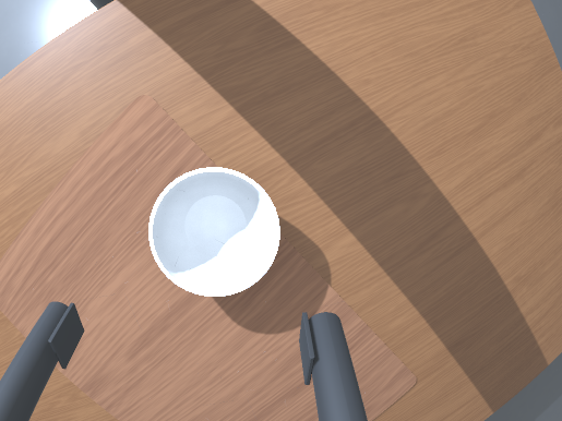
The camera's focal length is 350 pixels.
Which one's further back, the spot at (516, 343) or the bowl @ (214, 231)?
the spot at (516, 343)

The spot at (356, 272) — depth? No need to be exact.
30 cm

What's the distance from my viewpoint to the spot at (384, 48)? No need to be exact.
28 cm

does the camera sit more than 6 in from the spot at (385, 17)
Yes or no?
yes

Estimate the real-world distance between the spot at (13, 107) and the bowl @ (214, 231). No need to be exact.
22 cm

